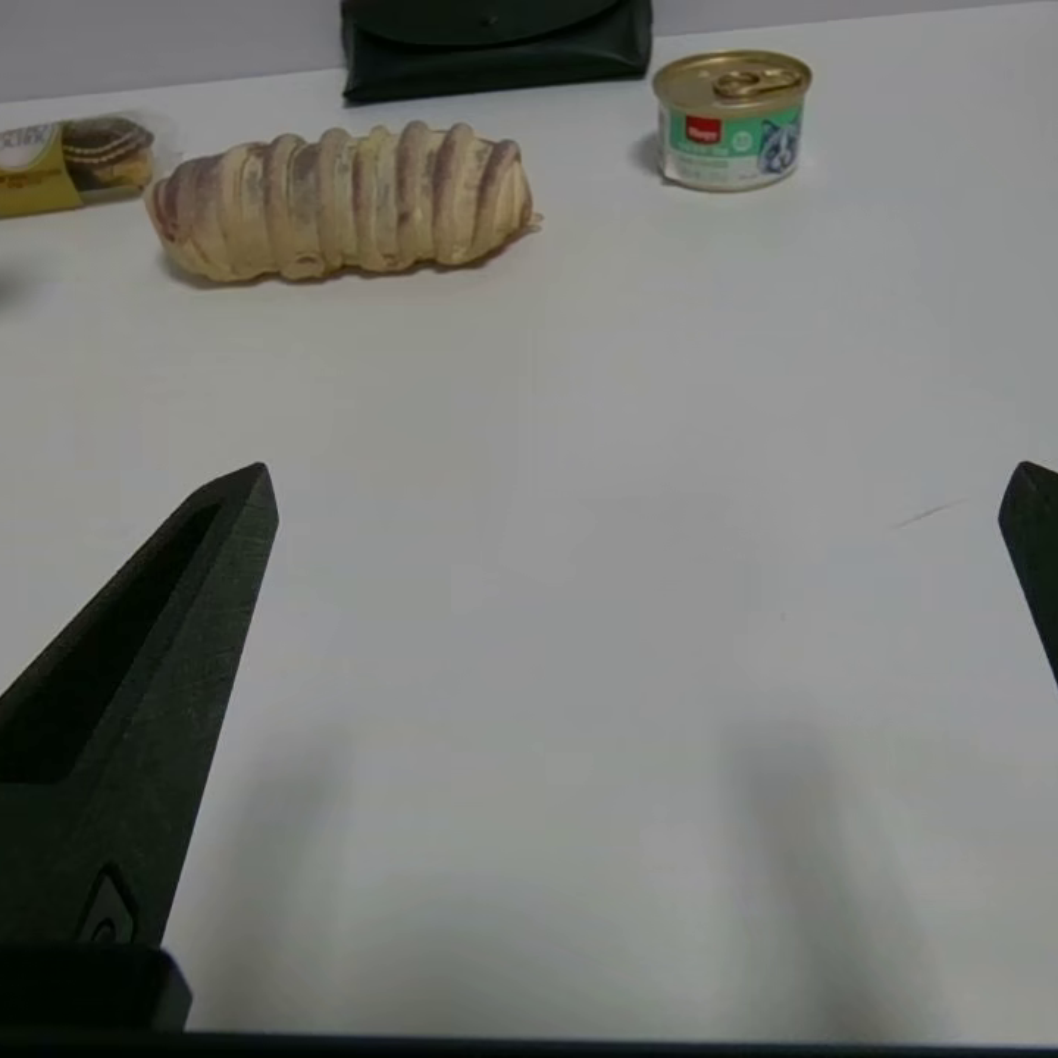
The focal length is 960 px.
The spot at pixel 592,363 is 0.0 cm above the tabletop.
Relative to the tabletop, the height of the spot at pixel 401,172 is 3.9 cm.
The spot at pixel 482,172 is 3.5 cm above the tabletop.
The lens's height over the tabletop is 18.2 cm.
